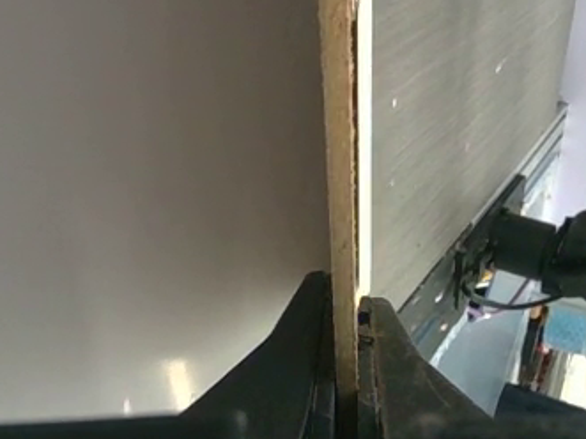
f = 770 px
[request] I need to know if point x=372, y=128 is closer than 0.8 meters to the camera.
(A) No
(B) Yes
[reply] (B)
[request] Can you see whether point x=121, y=392 or point x=144, y=45 is farther from the camera?
(A) point x=144, y=45
(B) point x=121, y=392
[reply] (B)
[request] Which one is more distant from the lens: point x=20, y=245 or point x=447, y=6?
(A) point x=447, y=6
(B) point x=20, y=245
[reply] (A)
[request] Depth to point x=248, y=388, please.
(A) 0.14 meters
(B) 0.06 meters
(C) 0.09 meters
[reply] (C)
[request] Please determine how far apart point x=420, y=50 and point x=20, y=245 are.
(A) 0.20 meters
(B) 0.33 meters
[reply] (B)
[request] I want to know how far point x=420, y=50 is from the camera.
(A) 0.34 meters
(B) 0.51 meters
[reply] (B)
[request] Point x=144, y=45 and point x=372, y=128: distance?
(A) 0.22 meters
(B) 0.38 meters
(C) 0.67 meters
[reply] (A)
